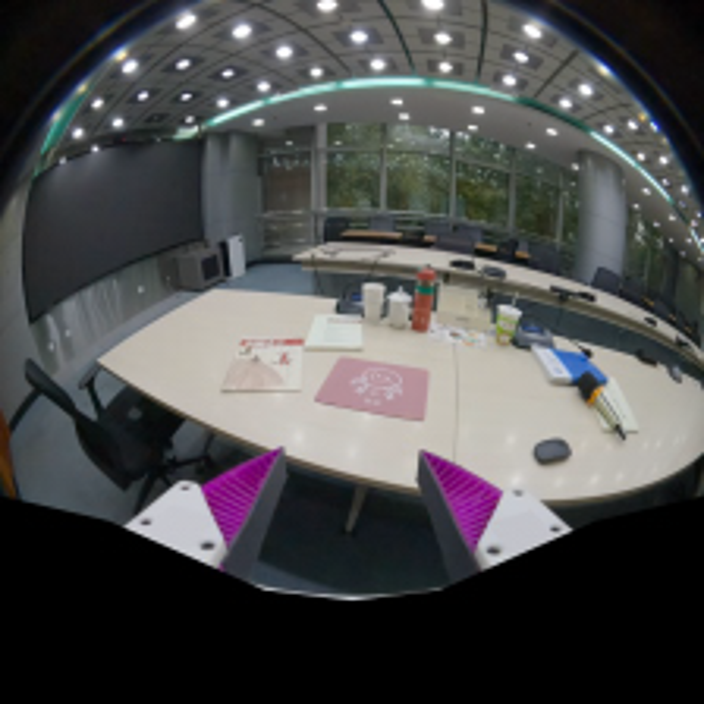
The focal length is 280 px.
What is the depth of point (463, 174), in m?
4.252
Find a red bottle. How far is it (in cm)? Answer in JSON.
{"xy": [425, 303], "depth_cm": 92.6}
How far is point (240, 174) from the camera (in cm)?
411.4
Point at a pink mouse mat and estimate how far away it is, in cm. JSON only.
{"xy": [372, 388], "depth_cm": 68.9}
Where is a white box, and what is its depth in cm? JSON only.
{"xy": [337, 328], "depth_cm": 96.4}
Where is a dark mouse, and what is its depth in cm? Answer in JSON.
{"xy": [551, 451], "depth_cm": 44.9}
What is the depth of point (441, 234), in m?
2.821
